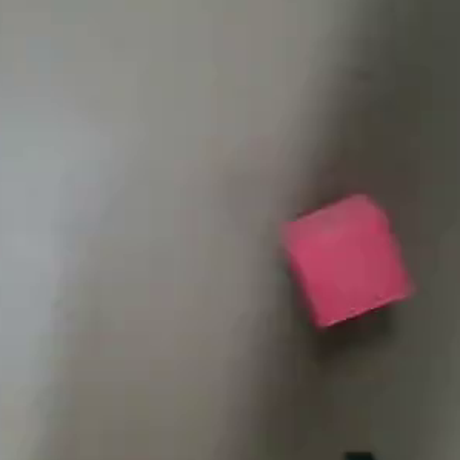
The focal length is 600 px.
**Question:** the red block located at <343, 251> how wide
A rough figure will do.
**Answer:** 7 cm

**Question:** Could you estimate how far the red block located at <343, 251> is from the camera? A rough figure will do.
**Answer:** 37 cm

